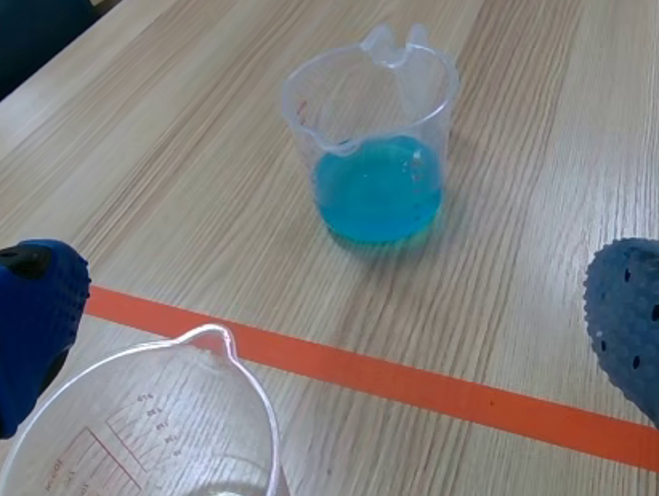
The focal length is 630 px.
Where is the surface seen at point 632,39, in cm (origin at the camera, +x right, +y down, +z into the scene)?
(22.5, -15.6, 48.1)

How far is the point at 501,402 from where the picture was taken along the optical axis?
0.950 ft

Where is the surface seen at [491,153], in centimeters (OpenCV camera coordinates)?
(10.3, -6.1, 41.2)

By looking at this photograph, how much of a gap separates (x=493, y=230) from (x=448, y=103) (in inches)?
3.40

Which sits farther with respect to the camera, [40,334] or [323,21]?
[323,21]

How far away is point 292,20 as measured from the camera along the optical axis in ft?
1.94

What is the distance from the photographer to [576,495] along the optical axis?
0.26 meters

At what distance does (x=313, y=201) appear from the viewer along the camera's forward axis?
15.92 inches

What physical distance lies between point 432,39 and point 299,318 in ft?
0.97

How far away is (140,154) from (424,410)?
0.970ft

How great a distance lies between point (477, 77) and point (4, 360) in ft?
1.45

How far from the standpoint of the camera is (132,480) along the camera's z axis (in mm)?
257

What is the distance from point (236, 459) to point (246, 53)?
0.39m

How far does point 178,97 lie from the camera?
1.710ft

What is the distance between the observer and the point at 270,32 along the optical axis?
578mm

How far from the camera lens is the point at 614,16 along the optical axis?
0.51 m

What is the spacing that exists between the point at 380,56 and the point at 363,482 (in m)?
0.23

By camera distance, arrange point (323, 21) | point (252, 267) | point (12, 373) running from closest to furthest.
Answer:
point (12, 373) → point (252, 267) → point (323, 21)

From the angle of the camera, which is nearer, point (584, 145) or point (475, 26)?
point (584, 145)

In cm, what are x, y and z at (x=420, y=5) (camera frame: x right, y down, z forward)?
(8.2, -21.8, 57.0)

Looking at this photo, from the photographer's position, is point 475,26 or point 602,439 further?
point 475,26

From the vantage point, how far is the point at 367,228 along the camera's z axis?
13.98 inches

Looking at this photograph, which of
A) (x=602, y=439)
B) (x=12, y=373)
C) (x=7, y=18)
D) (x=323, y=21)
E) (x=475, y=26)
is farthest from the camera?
(x=7, y=18)
